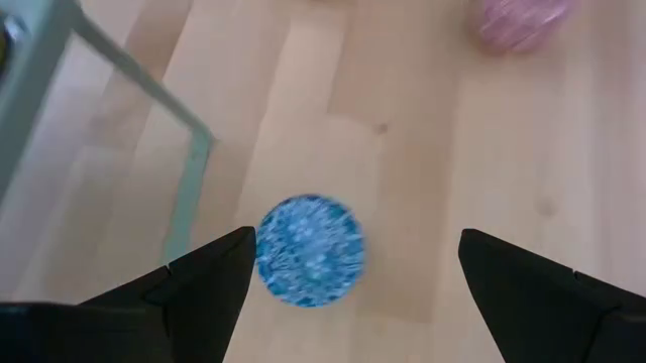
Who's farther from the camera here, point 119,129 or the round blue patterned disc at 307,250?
point 119,129
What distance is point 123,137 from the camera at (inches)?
around 10.2 in
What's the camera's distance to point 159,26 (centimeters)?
around 29.0 cm
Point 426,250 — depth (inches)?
around 8.4 in
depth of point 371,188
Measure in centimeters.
around 23.0 cm
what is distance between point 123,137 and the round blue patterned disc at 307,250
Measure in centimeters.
around 18.7 cm
